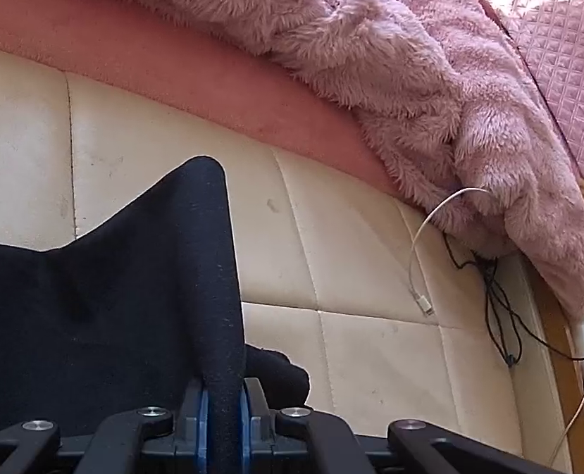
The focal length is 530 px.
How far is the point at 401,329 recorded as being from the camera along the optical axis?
1.553ft

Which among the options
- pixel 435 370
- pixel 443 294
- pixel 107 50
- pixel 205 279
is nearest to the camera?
pixel 205 279

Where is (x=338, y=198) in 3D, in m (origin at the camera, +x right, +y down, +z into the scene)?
(0.044, -0.036, 0.490)

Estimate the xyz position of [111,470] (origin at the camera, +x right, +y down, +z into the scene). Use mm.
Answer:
(-28, 37, 74)

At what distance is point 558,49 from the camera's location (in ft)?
4.324

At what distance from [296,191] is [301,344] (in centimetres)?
13.8

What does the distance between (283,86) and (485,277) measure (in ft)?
1.260

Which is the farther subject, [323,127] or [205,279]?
[323,127]

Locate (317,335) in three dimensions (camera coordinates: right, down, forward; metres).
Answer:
(0.019, 0.073, 0.386)

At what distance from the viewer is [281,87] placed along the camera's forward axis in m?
0.497

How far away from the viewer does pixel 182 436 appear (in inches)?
3.99

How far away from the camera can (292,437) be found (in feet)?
0.340

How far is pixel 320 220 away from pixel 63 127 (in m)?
0.233

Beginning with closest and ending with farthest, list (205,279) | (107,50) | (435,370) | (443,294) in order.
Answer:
1. (205,279)
2. (107,50)
3. (435,370)
4. (443,294)

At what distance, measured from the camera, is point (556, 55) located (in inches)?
51.87

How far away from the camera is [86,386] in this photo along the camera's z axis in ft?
0.661

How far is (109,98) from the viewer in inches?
13.24

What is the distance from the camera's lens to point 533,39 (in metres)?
1.371

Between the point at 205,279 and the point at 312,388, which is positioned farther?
the point at 312,388

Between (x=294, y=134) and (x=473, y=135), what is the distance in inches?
8.19

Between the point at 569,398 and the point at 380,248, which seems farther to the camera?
the point at 569,398

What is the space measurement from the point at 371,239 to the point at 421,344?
4.38 inches

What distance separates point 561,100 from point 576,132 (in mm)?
107
